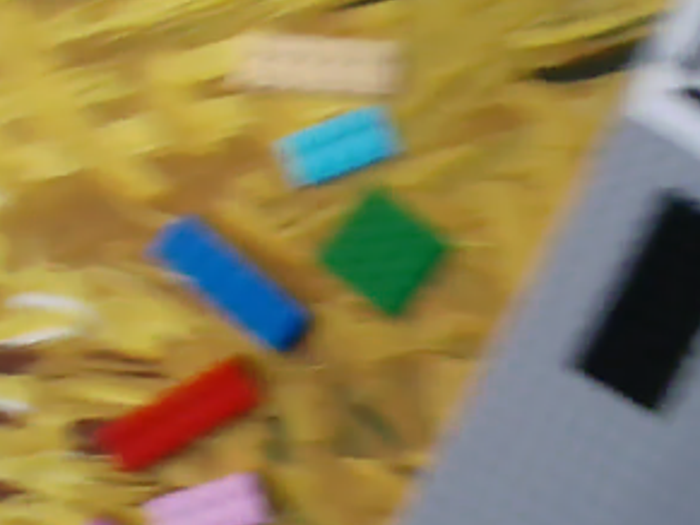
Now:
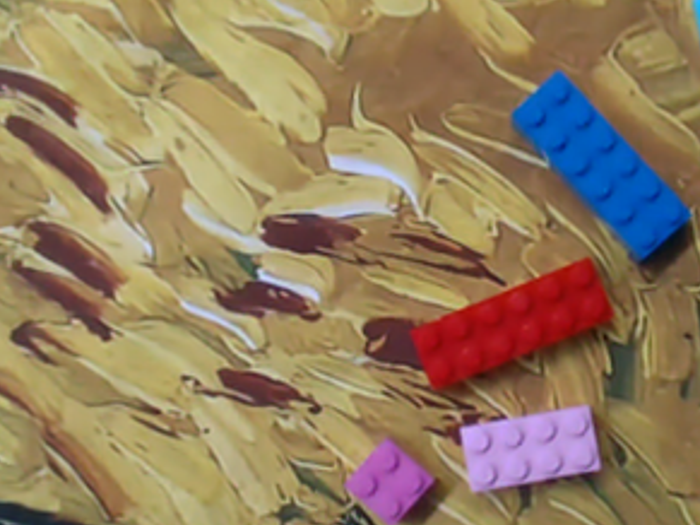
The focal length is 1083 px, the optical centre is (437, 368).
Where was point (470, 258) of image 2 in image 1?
[142, 363]
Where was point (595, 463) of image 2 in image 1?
[265, 514]
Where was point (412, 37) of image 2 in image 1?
[69, 191]
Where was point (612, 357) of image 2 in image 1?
[266, 428]
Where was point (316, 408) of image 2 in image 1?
[35, 498]
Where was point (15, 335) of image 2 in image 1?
out of view
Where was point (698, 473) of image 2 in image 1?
[345, 511]
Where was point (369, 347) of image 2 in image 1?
[71, 445]
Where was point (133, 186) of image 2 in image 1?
out of view
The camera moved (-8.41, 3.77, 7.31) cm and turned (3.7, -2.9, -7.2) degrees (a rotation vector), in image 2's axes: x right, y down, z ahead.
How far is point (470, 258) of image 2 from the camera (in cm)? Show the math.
Same point in image 1: (142, 363)
Lens distortion: small
With the camera's turn undone = (142, 363) rotated by (-3.7, 2.9, 7.2) degrees = (198, 399)
Parallax in x = 198 - 470 = -272 px
Pixels from centre = 198 - 437 = -239 px
Depth = (focal length · move right - pixels from centre · move ahead) / parallax = (1083 · (-8.41) - (-239) · 7.31) / (-272) = (-9108.03 - (-1747.09)) / (-272) = -7360.94 / (-272) = 27.1 cm
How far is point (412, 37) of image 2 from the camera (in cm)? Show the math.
Same point in image 1: (69, 191)
Lens distortion: small
With the camera's turn undone = (69, 191) rotated by (-3.7, 2.9, 7.2) degrees = (152, 224)
Parallax in x = 152 - 412 = -260 px
Pixels from centre = 152 - 437 = -285 px
Depth = (focal length · move right - pixels from centre · move ahead) / parallax = (1083 · (-8.41) - (-285) · 7.31) / (-260) = (-9108.03 - (-2083.35)) / (-260) = -7024.68 / (-260) = 27.0 cm
